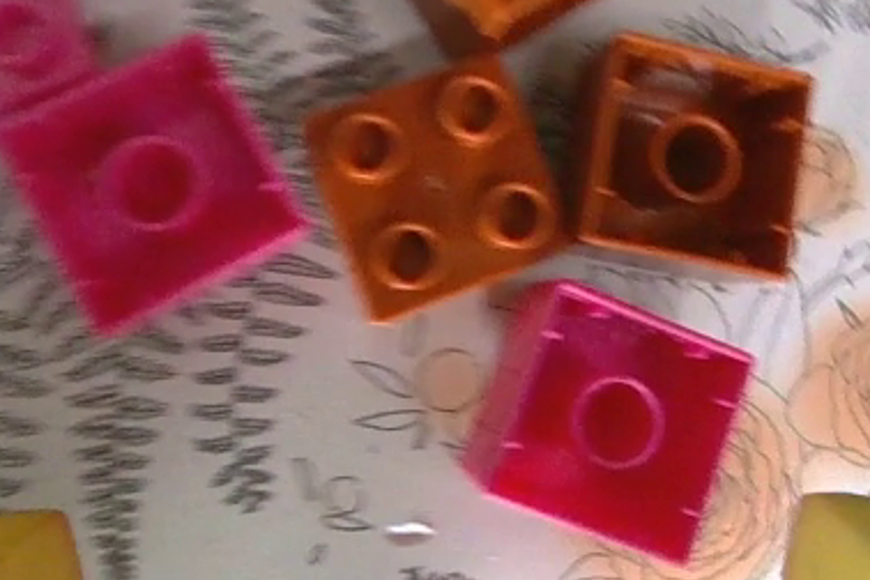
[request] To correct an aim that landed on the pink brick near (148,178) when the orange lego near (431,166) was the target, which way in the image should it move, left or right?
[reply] Right
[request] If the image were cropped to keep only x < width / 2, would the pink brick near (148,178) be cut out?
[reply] No
